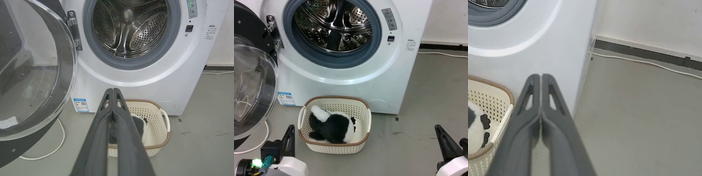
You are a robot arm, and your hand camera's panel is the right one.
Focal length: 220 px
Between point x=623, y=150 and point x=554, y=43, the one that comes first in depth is point x=554, y=43.
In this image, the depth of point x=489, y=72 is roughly 572 millimetres.
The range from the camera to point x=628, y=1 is 917 millimetres.
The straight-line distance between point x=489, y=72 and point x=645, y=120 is 530 millimetres.
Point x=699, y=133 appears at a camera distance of 808 millimetres.
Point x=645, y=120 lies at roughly 808 millimetres from the camera.
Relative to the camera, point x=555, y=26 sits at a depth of 449 millimetres.
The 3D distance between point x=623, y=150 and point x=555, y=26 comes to 435 millimetres.
